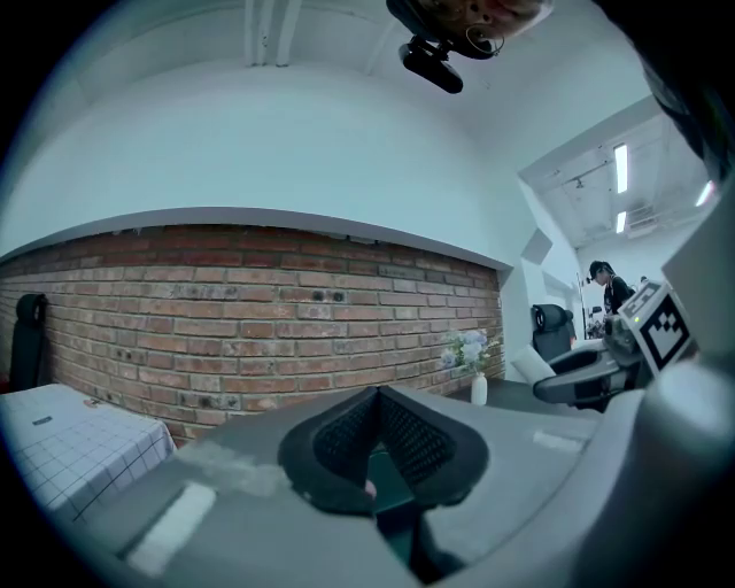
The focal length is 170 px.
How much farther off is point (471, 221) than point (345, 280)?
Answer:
150 mm
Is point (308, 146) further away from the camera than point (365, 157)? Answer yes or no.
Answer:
no
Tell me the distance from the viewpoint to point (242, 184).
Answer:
391 mm
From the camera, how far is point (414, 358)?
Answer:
668 mm
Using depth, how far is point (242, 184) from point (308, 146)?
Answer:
278 mm
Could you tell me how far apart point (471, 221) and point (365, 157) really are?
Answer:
583 mm
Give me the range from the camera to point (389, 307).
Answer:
663 mm
